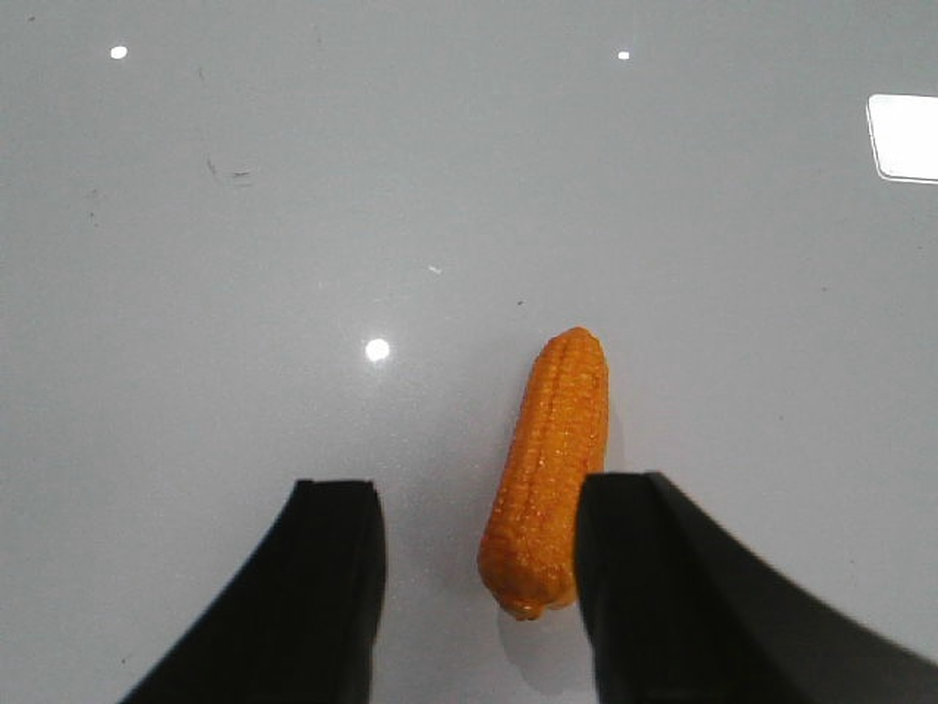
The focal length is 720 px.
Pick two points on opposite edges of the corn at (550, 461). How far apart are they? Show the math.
Physical size ≈ 13.5 cm
Opposite edges: (517, 619), (578, 328)
Size in the image = √((578 - 517)² + (619 - 328)²) = 297 px
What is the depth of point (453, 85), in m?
0.489
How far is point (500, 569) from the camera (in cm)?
28.1
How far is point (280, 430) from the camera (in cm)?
36.0
